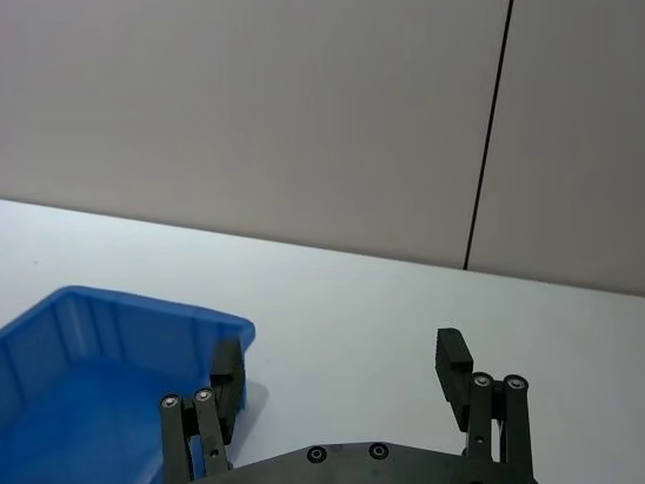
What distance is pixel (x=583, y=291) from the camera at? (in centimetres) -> 51.6
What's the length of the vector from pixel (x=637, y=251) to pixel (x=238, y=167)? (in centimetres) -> 47.7
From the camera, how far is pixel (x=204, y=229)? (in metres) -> 0.654
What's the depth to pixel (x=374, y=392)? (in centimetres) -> 39.3
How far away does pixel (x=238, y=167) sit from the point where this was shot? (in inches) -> 23.5
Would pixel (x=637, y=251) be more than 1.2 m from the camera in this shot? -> no
